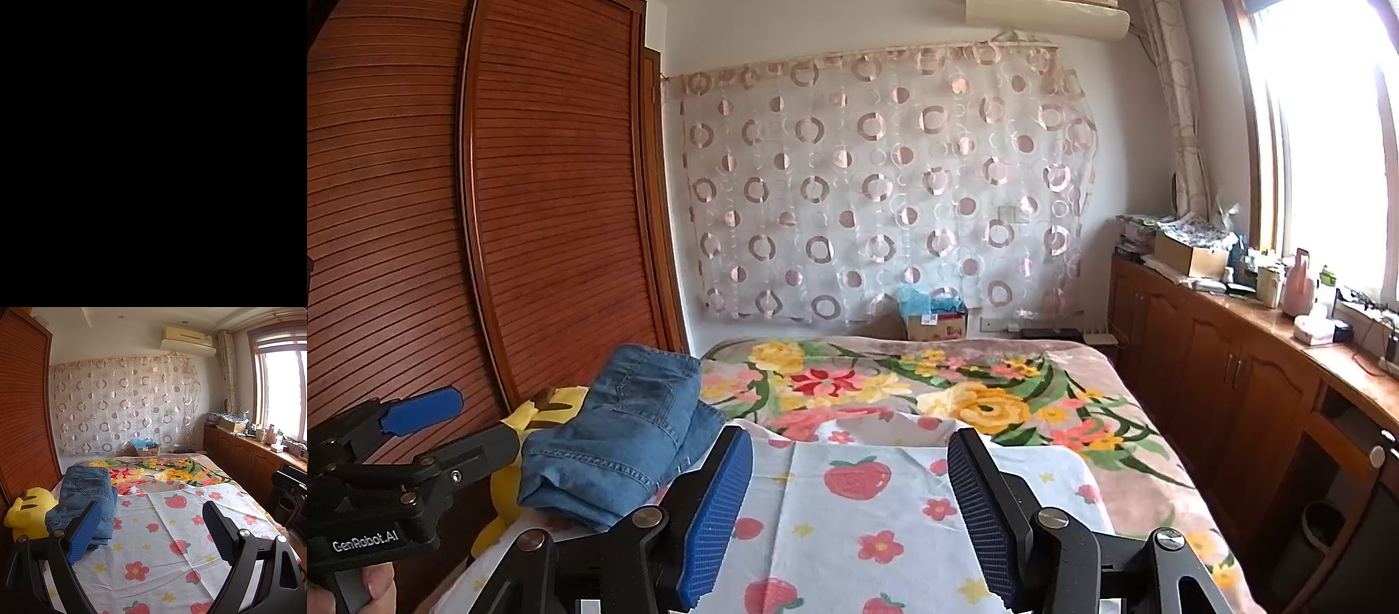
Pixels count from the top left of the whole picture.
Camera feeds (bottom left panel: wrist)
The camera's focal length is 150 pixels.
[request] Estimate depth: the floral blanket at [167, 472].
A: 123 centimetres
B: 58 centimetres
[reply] A
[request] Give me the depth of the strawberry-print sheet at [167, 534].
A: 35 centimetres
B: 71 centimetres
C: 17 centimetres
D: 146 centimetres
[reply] A
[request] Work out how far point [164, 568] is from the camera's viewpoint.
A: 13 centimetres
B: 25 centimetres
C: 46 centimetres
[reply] B
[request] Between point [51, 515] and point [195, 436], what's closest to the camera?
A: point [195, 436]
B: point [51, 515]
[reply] B
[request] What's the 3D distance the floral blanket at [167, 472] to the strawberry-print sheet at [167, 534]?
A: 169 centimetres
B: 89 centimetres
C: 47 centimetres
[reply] B
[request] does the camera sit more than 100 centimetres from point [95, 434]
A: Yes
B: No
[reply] A
